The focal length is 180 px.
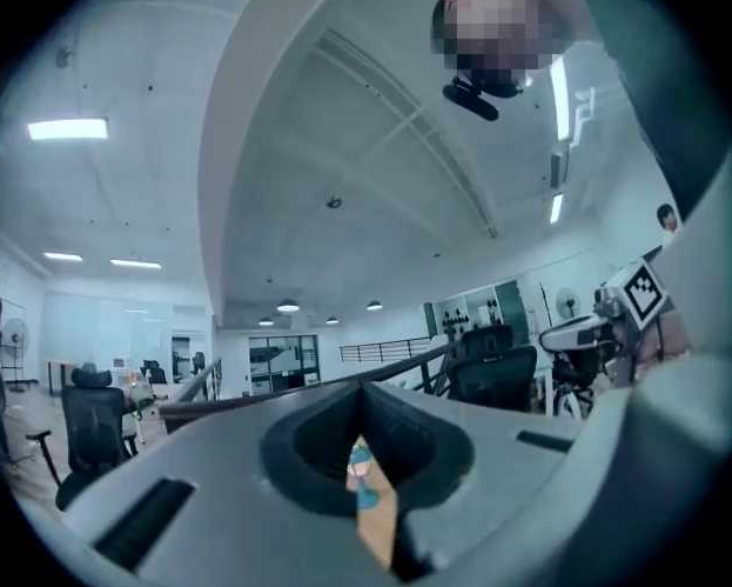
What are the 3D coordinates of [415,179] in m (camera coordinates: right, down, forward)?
(0.794, -1.835, 2.511)

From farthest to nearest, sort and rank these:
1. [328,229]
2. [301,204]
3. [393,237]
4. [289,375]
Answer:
1. [289,375]
2. [393,237]
3. [328,229]
4. [301,204]

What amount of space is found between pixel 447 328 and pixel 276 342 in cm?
613.3

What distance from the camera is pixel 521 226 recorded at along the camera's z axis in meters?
3.98

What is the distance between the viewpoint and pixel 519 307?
4.37m

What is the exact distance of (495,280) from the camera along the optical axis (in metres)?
4.66

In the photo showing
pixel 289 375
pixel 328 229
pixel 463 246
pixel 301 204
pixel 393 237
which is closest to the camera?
pixel 301 204

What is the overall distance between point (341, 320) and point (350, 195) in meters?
4.87

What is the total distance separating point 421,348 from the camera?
5.79 m

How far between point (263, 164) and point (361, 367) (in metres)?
6.18

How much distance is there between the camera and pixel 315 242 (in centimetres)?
358.6

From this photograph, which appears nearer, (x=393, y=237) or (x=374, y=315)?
(x=393, y=237)

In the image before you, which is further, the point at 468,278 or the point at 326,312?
the point at 326,312

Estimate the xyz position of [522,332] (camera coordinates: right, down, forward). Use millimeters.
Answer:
(4588, 1135, 4160)

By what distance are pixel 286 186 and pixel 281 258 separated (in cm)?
189.9

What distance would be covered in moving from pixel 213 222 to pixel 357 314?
19.271 feet

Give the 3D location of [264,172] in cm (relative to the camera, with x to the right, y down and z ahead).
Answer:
(-136.0, -164.1, 192.6)

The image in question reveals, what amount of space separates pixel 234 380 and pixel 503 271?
8.81 m

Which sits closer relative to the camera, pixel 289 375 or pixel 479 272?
pixel 479 272

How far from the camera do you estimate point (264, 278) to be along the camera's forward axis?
4374 millimetres

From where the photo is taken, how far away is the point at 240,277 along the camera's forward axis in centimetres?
403.2

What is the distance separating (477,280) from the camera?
4.94 m

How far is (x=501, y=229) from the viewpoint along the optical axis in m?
4.15
